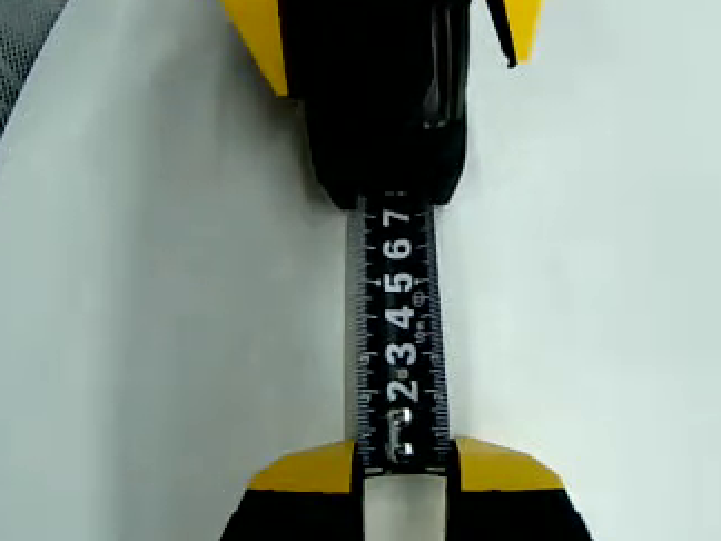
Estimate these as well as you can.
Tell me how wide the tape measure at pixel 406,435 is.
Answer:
It measures about 2.2 centimeters.
